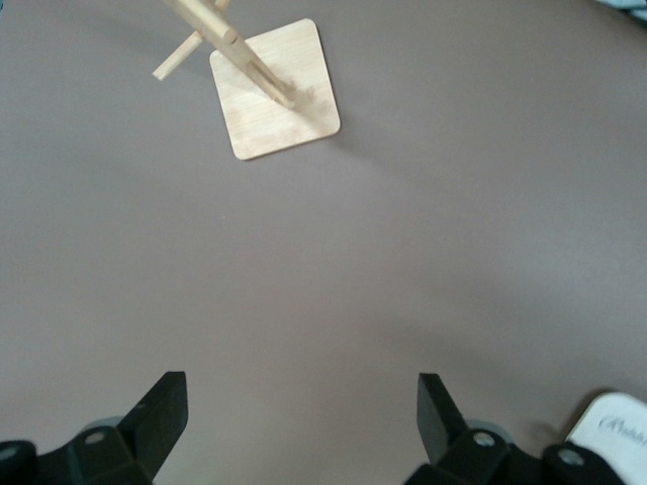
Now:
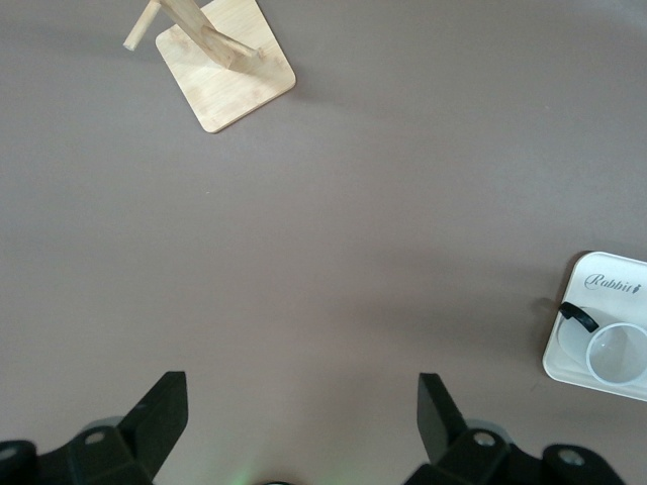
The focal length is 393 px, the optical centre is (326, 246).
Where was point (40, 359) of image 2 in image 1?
[24, 333]
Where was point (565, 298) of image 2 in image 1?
[572, 433]
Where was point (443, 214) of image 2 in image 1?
[459, 305]
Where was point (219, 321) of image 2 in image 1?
[201, 348]
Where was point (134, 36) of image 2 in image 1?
[166, 68]
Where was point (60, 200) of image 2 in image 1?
[81, 187]
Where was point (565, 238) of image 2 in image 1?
[588, 368]
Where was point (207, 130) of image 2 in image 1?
[238, 156]
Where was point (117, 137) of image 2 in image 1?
[150, 141]
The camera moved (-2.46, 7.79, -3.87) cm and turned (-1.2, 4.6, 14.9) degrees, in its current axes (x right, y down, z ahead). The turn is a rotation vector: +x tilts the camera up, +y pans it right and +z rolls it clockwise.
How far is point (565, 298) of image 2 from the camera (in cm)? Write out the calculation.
Same point in image 1: (572, 433)
Lens distortion: small
With the camera's turn undone = (572, 433) rotated by (1.2, -4.6, -14.9) degrees = (564, 353)
Disparity in y = 353 − 298 = 55 px
Pixels from centre = 353 − 246 = 107 px
Depth = (focal length × move down − pixels from centre × move ahead) ÷ disparity = (393 × 7.79 − 107 × (-3.87)) ÷ 55 = (3061.47 − (-414.09)) ÷ 55 = 3475.56 ÷ 55 = 63.2 cm
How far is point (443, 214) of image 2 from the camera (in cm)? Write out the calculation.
Same point in image 1: (459, 305)
Lens distortion: small
With the camera's turn undone = (459, 305) rotated by (1.2, -4.6, -14.9) degrees = (434, 264)
Disparity in y = 264 − 214 = 50 px
Pixels from centre = 264 − 246 = 18 px
Depth = (focal length × move down − pixels from centre × move ahead) ÷ disparity = (393 × 7.79 − 18 × (-3.87)) ÷ 50 = (3061.47 − (-69.66)) ÷ 50 = 3131.13 ÷ 50 = 62.6 cm
